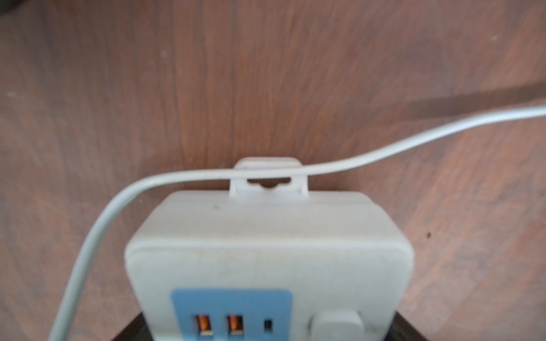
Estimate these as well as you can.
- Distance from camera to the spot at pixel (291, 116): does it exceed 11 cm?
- No.
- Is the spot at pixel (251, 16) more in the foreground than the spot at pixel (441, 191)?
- Yes.
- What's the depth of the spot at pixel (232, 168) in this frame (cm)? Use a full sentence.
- Along the camera's viewing axis, the spot at pixel (232, 168) is 7.1 cm out.
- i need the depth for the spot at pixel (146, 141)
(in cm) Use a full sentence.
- The estimated depth of the spot at pixel (146, 141) from the camera is 6.5 cm.
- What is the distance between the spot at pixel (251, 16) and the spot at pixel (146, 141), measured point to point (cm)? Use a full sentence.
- From the spot at pixel (251, 16) to the spot at pixel (146, 141) it is 4.9 cm.
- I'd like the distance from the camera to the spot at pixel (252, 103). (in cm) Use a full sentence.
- The estimated depth of the spot at pixel (252, 103) from the camera is 6.1 cm.
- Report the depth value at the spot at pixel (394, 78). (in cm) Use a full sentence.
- In this image, the depth of the spot at pixel (394, 78) is roughly 5.9 cm.
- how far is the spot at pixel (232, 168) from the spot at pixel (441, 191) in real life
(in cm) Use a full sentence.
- The straight-line distance between the spot at pixel (441, 191) and the spot at pixel (232, 168) is 8.3 cm.
